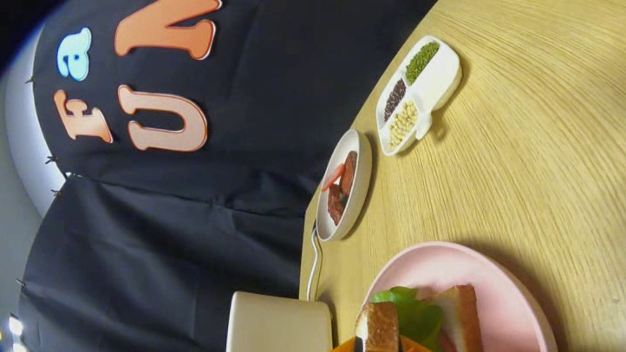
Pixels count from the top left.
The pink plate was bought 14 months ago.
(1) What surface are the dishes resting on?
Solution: A light wooden table
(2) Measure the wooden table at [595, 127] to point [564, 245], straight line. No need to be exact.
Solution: 79 millimeters
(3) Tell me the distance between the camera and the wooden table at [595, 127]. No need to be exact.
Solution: 94 millimeters
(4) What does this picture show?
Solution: It shows a tabletop with a pink plate of bread and lettuce, a bowl of reddish-brown food and a white divided dish of small beans, with a black cloth and large colourful letters behind.
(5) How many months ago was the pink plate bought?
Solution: The pink plate was bought 14 months ago.
